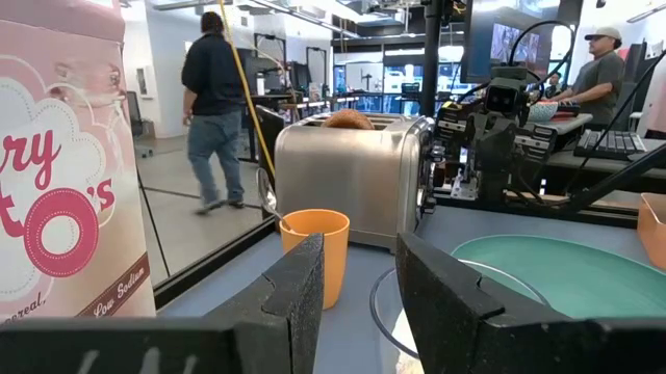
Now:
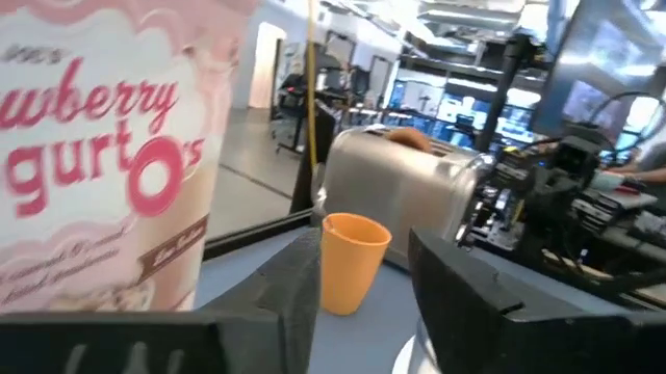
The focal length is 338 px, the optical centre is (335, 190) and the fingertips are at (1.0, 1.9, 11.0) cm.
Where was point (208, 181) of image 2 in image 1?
[132, 220]
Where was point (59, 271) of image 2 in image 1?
out of view
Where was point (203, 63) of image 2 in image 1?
[79, 101]
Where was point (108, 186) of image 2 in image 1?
[1, 258]
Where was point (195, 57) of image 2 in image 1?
[66, 97]
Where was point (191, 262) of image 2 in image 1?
[143, 308]
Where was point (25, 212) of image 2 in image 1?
out of view
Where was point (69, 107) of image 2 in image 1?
out of view
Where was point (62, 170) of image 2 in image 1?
out of view
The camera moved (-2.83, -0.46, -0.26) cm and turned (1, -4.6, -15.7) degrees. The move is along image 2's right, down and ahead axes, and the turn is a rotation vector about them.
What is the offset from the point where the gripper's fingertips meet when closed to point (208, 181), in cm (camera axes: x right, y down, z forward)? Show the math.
Same point in image 1: (132, 220)
Lens distortion: small
With the camera's turn undone = (132, 220) rotated by (-1, 4.6, 15.7) degrees = (166, 174)
Parallax in x = 166 - 208 = -42 px
Pixels from centre = 166 - 335 = -169 px
Depth = (focal length × move right - pixels from centre × move ahead) / parallax = (338 × (-2.83) - (-169) × (-0.26)) / (-42) = (-956.54 - 43.94) / (-42) = -1000.48 / (-42) = 23.8 cm
Right of the camera = (x - centre x) × depth / focal length = (208 - 335) × 23.8 / 338 = -8.9 cm
Down from the camera = (y - centre y) × depth / focal length = (181 - 190) × 23.8 / 338 = -0.6 cm
From the fingertips = (right, down, depth) - fingertips = (-8.9, -0.6, 23.8) - (1.0, 1.9, 11.0) = (-9.9, -2.5, 12.8) cm
If I closed now, would that point be between the fingertips? no
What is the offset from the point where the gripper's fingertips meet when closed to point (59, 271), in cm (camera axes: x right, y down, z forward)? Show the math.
Same point in image 1: out of view, so can't triangulate
Depth by eye ≈ 14.5 cm
Right of the camera ≈ -12.0 cm
Down from the camera ≈ 3.6 cm
From the fingertips = (right, down, depth) - fingertips = (-12.0, 3.6, 14.5) - (1.0, 1.9, 11.0) = (-13.0, 1.7, 3.5) cm
If I closed now, would that point be between the fingertips? no
